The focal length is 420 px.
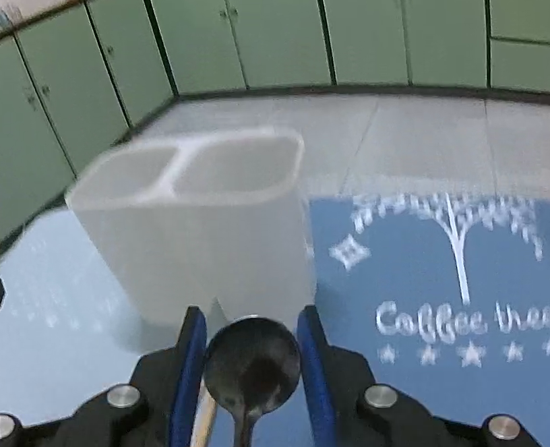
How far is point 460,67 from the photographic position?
5.254 ft

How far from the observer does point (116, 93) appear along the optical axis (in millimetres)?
1846

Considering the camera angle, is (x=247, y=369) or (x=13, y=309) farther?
(x=13, y=309)

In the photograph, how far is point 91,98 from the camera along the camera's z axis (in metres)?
1.69

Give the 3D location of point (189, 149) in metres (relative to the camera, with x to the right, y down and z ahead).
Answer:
(-0.057, -0.050, 0.270)

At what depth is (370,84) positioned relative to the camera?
1838mm

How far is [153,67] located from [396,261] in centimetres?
209.6

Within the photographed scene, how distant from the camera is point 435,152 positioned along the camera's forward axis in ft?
4.53

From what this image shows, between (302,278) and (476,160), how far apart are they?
1.27 meters

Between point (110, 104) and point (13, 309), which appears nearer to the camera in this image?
point (13, 309)

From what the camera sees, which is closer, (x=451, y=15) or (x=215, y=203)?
(x=215, y=203)

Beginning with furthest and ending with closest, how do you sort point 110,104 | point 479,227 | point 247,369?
point 110,104
point 479,227
point 247,369

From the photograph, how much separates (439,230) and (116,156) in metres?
0.27

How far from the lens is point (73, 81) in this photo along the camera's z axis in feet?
5.17

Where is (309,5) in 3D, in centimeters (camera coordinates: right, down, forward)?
(16.5, -98.7, 168.5)

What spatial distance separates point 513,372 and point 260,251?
183 millimetres

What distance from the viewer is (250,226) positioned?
221 mm

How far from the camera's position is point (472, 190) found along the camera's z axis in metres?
1.18

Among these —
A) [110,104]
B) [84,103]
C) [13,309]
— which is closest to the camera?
[13,309]

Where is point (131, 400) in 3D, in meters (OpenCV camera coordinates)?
(-0.028, 0.035, 0.072)

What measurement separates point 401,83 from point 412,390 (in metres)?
1.78

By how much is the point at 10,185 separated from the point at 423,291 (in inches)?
62.21

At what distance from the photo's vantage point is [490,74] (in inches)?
61.50
